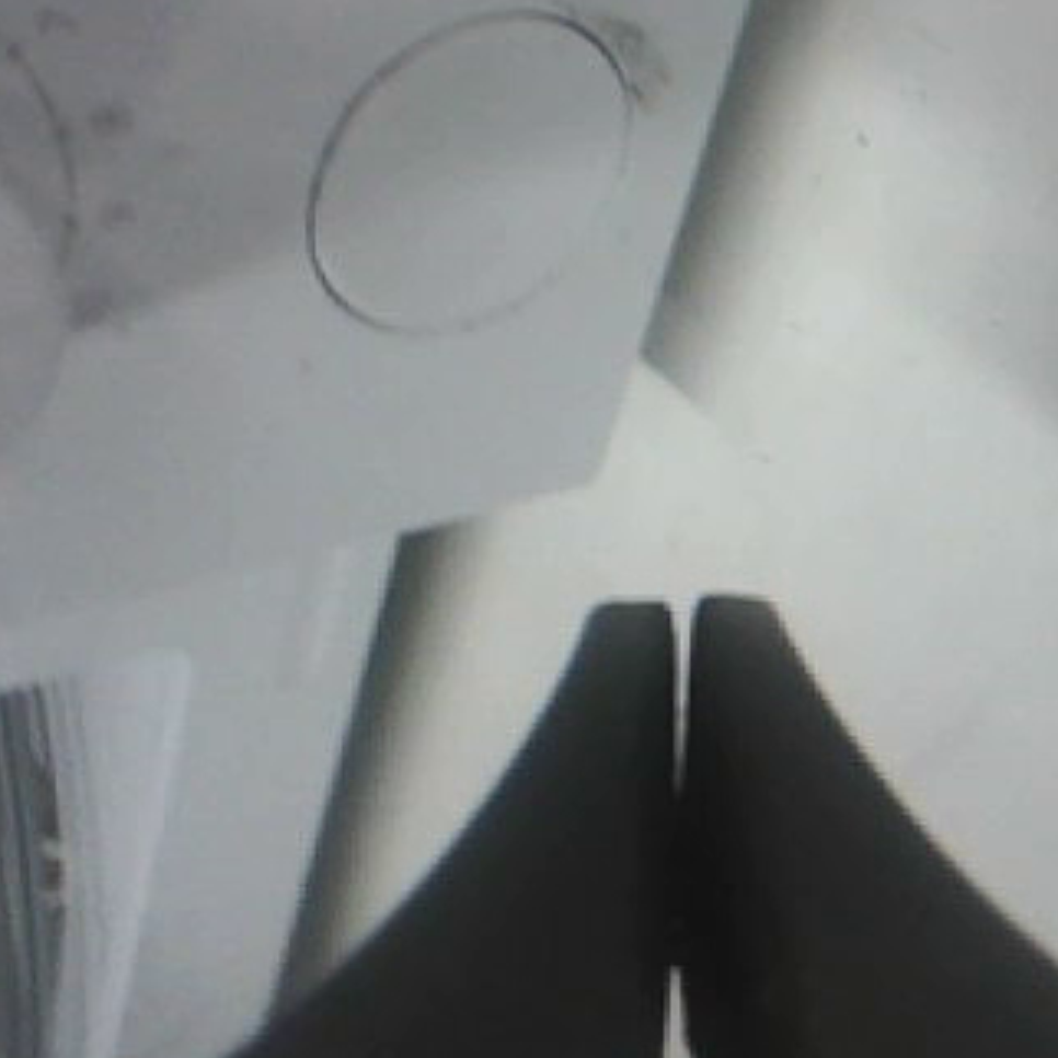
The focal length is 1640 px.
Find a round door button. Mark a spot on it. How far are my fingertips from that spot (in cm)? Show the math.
Where the fingertips would meet: at (667, 722), depth ≈ 12.0 cm
Round door button: at (478, 159), depth ≈ 15.2 cm
Forward = object depth − fingertip depth = 15.2 − 12.0 = 3.2 cm
Right of the fingertips ≈ -1.8 cm
Down from the fingertips ≈ -4.4 cm
Distance = √(forward² + right² + down²) = √(3.2² + (-1.8)² + (-4.4)²) = 5.7 cm
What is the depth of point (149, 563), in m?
0.16
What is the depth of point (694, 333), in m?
0.20
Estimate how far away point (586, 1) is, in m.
0.15
